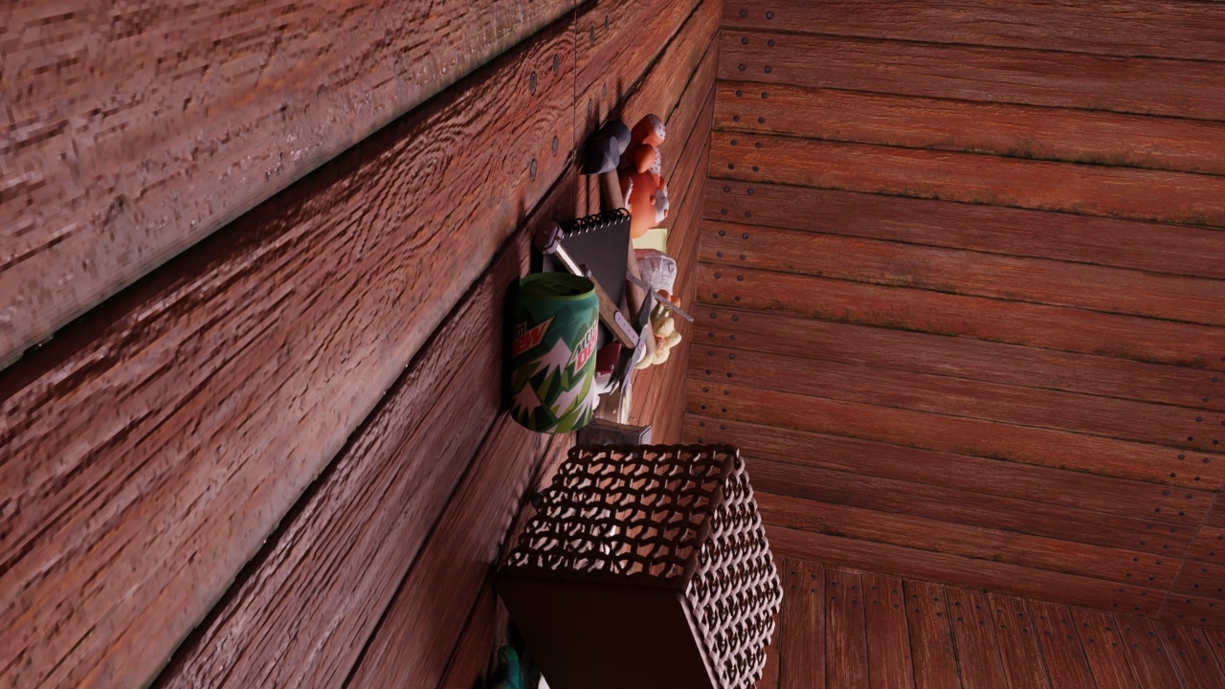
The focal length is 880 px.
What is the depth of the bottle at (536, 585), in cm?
109.0
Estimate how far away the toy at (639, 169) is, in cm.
127.1
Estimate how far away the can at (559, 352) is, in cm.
86.4
